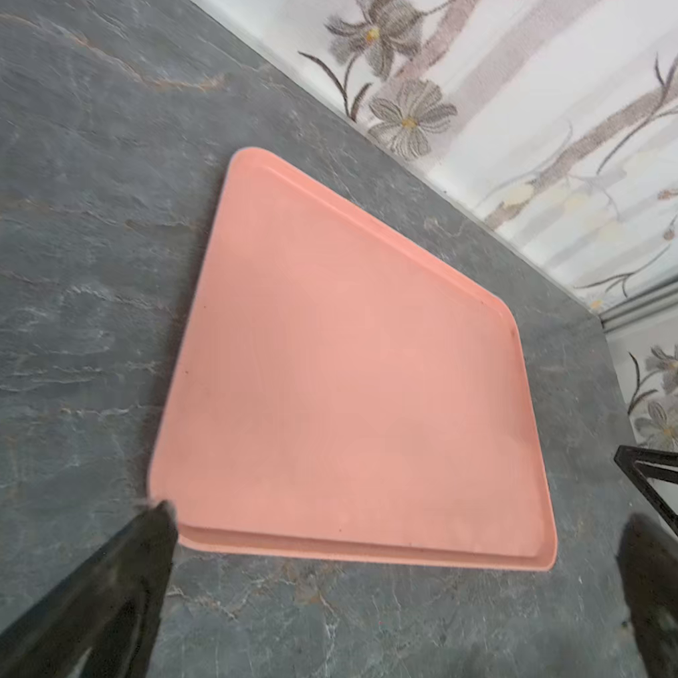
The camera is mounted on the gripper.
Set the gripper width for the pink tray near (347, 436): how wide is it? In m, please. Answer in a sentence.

The width of the pink tray near (347, 436) is 0.268 m.

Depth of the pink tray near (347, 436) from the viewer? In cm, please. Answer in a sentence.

The camera sees the pink tray near (347, 436) at a depth of 31.9 cm.

